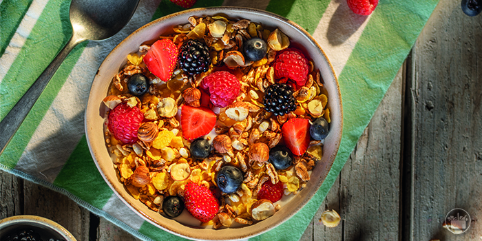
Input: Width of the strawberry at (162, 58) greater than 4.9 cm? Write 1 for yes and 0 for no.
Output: 0
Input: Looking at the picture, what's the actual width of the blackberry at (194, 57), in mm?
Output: approximately 19 mm
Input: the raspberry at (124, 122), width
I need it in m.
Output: approximately 0.021 m
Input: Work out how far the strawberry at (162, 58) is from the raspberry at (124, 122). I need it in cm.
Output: approximately 4.5 cm
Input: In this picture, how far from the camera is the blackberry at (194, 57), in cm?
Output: approximately 28.5 cm
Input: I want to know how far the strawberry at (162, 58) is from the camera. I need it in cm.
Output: approximately 28.9 cm
